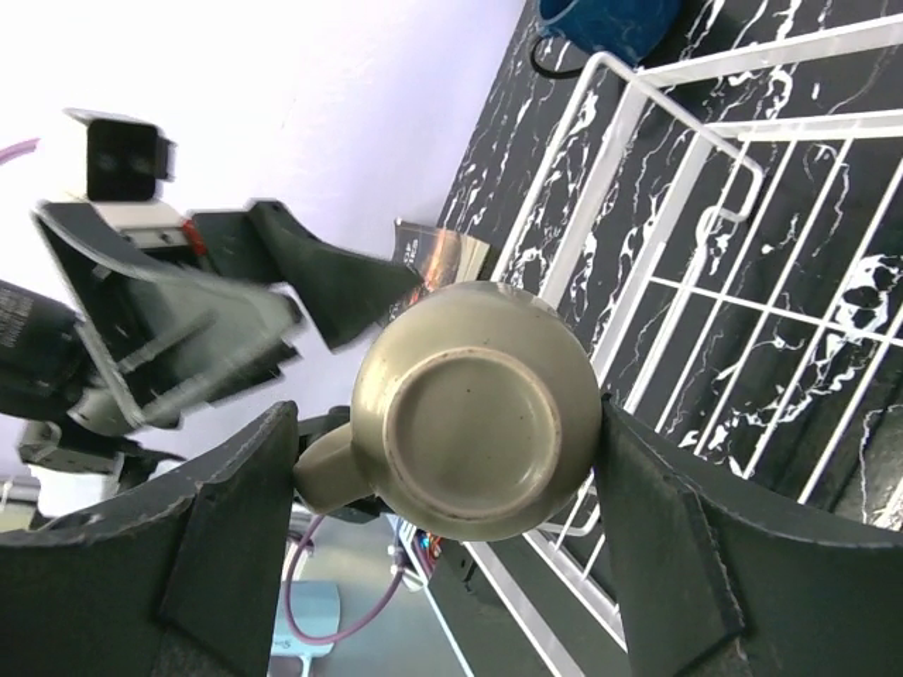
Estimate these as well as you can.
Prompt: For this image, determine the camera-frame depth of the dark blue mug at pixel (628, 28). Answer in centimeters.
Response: 42.6 cm.

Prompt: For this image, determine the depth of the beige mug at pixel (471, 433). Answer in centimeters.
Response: 12.0 cm.

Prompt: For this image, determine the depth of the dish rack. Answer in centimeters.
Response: 22.0 cm.

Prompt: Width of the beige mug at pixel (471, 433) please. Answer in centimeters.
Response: 5.7 cm.

